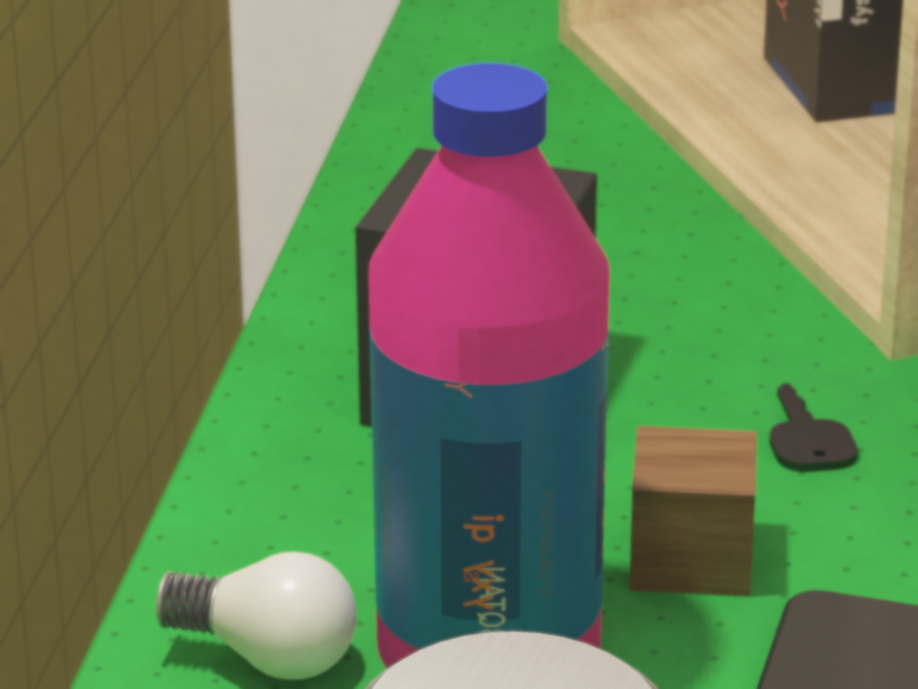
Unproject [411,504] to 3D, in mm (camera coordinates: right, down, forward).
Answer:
(-13, 44, 830)

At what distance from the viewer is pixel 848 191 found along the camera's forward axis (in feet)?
3.645

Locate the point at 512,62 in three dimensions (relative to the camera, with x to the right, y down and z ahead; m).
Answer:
(0.022, -0.114, 1.232)

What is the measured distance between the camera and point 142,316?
1294 millimetres

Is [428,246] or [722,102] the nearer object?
[428,246]

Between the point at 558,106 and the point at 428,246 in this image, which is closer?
the point at 428,246

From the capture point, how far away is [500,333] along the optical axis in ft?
2.606

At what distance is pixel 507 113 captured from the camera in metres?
0.783

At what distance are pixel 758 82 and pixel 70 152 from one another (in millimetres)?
269

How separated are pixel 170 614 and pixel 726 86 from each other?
417 millimetres

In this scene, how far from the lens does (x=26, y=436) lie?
114.0cm

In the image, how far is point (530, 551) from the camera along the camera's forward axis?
830 mm

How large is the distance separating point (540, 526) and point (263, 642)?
3.38 inches

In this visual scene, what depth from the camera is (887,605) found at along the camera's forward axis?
882 millimetres

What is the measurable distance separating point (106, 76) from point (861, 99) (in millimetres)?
298

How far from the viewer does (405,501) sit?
0.831 m

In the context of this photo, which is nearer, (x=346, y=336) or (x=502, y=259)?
(x=502, y=259)
